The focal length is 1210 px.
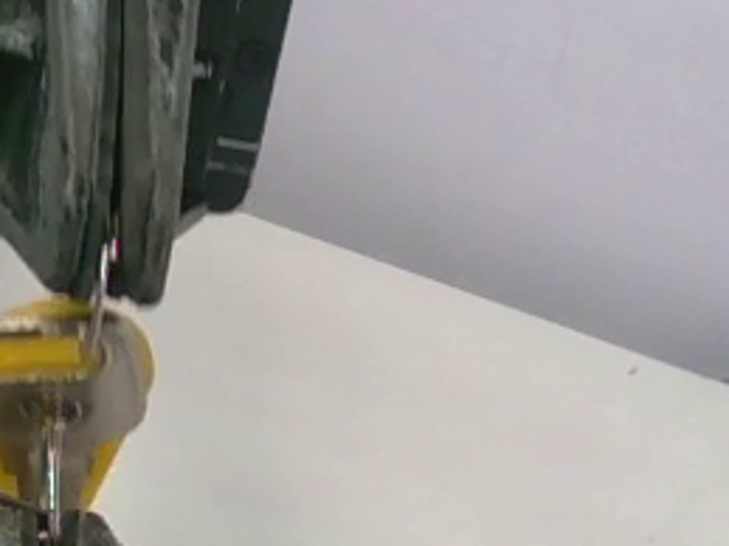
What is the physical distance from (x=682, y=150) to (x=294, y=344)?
0.313 m

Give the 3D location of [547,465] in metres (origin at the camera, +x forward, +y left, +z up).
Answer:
(0.720, -0.099, -0.110)

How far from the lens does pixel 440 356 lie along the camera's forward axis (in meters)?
0.748

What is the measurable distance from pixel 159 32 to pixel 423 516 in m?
0.513

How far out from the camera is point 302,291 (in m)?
0.728

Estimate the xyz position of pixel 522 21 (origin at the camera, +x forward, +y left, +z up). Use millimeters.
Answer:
(786, -87, 148)

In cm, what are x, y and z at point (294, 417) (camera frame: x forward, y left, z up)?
(63.7, 3.7, -7.5)

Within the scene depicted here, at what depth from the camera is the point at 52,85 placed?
0.457 feet

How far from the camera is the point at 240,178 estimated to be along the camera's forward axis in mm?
213

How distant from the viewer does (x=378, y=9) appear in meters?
0.768

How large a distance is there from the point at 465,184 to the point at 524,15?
11.9cm

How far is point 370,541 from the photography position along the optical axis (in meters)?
0.596

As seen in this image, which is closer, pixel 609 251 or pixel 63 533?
pixel 63 533

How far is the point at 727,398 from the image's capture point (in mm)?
879

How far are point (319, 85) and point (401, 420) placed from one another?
23.3 cm

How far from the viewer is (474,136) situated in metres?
0.830

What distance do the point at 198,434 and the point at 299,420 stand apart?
2.63 inches

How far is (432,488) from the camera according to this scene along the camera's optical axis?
65.2 centimetres

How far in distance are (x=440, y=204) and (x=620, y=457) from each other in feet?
0.682
